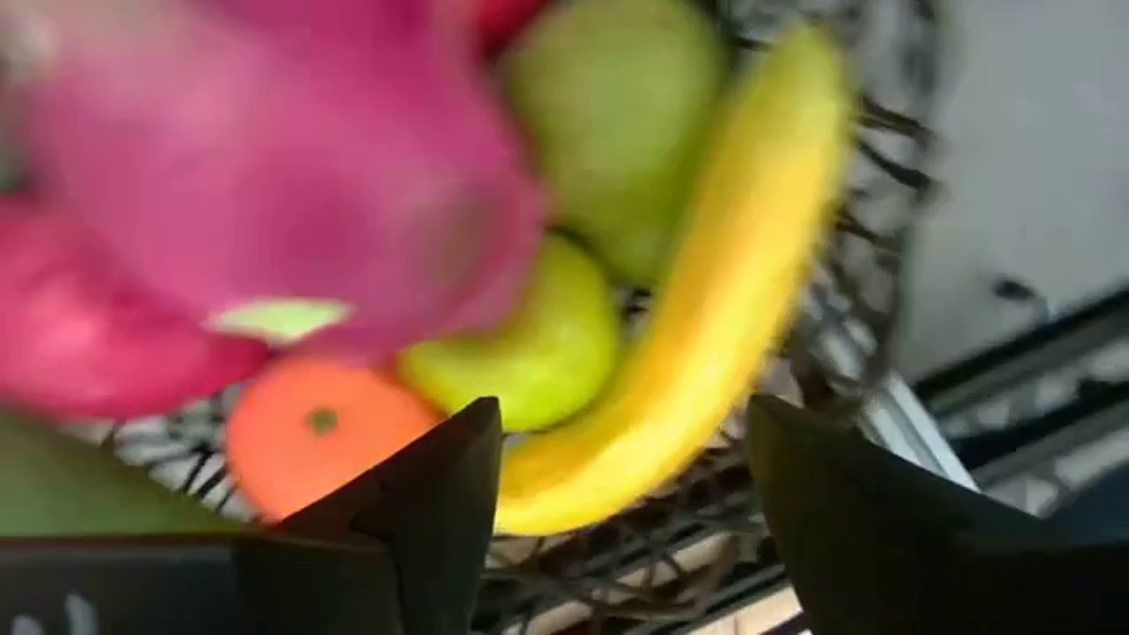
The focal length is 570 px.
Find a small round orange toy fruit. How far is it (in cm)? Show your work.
Pixel: (327, 417)
Edges: (233, 470), (387, 376)
Span in pixels = sqrt((387 - 233)^2 + (470 - 376)^2) = 180 px
Real span ≈ 5.6 cm
Depth = focal length * real span / span in pixels = 570 * 5.6 / 180 = 17.7 cm
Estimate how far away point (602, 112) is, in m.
0.160
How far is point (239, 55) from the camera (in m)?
0.101
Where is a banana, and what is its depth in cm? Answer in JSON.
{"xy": [583, 468], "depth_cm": 17.6}
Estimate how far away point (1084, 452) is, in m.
0.313
